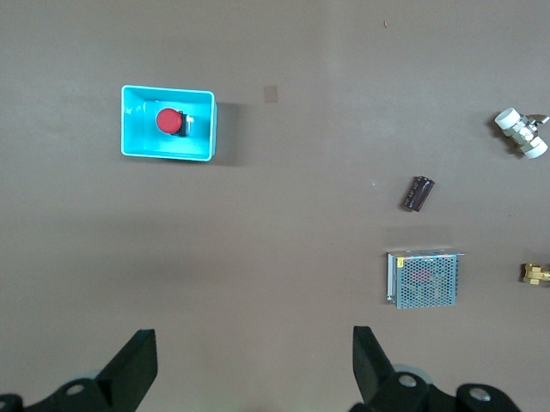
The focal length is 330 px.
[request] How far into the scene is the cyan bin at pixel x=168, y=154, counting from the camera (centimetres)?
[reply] 56.2
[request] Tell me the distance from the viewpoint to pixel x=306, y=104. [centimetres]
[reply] 58.9
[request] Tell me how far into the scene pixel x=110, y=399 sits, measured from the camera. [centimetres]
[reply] 11.0
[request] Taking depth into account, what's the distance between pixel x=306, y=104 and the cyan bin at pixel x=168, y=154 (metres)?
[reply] 0.256
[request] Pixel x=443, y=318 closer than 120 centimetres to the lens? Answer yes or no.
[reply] yes
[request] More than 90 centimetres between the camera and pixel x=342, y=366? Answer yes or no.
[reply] no
